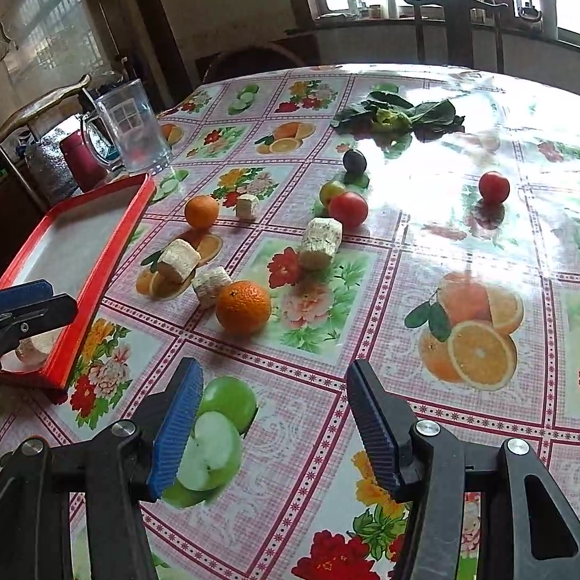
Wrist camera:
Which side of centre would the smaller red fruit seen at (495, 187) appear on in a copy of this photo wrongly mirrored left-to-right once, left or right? Left
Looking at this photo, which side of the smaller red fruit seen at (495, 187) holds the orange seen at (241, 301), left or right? Left
